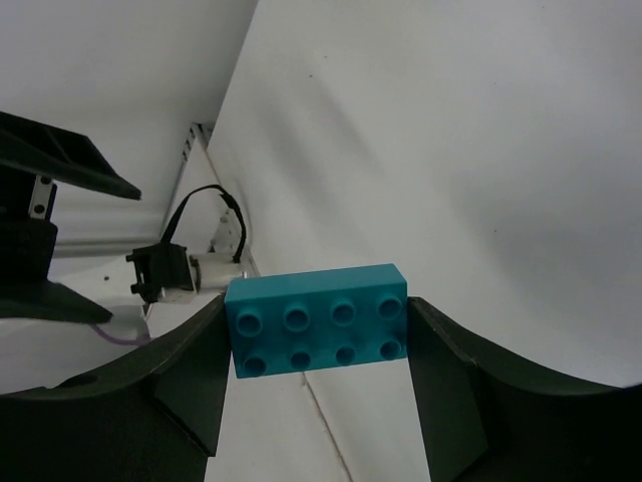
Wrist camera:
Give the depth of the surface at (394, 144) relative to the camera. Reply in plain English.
Looks like 39.5 centimeters.
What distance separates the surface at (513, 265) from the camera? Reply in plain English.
About 30.8 centimeters.
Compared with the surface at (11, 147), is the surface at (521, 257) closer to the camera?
No
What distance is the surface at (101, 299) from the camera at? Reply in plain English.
Its depth is about 52.5 centimeters.
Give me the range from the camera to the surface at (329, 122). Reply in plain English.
47.1 centimeters, roughly.
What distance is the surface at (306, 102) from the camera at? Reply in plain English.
Roughly 50.6 centimeters from the viewpoint.
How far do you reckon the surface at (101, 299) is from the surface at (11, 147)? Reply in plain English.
I'd say 37.1 centimeters.
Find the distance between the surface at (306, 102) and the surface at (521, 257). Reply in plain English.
approx 33.1 centimeters
